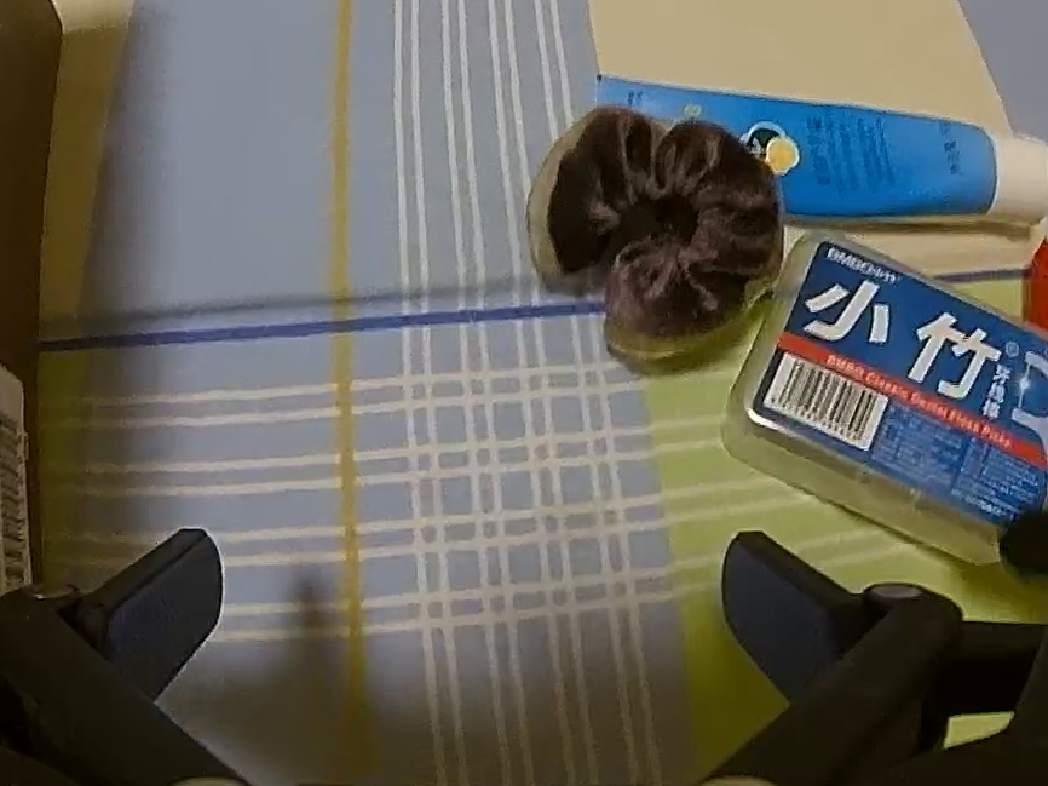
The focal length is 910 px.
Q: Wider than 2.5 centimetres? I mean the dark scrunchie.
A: Yes.
